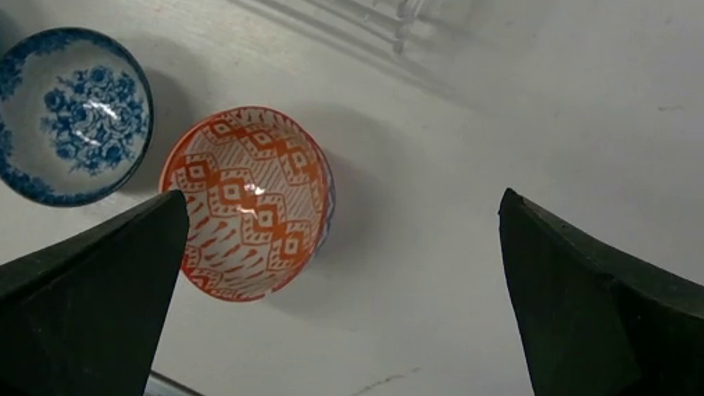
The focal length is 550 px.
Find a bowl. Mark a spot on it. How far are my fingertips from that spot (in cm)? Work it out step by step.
Where the fingertips would meet: at (339, 205), depth: about 14.9 cm
Bowl: at (65, 113), depth: about 40.0 cm
Ahead = object depth - fingertip depth = 40.0 - 14.9 = 25.1 cm
Right of the fingertips: about -21.2 cm
Down from the fingertips: about -3.6 cm
Total distance = sqrt(ahead^2 + right^2 + down^2) = sqrt(25.1^2 + (-21.2)^2 + (-3.6)^2) = 33.1 cm
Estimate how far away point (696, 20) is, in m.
0.40
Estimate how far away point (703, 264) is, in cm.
39.0
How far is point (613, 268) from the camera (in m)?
0.09
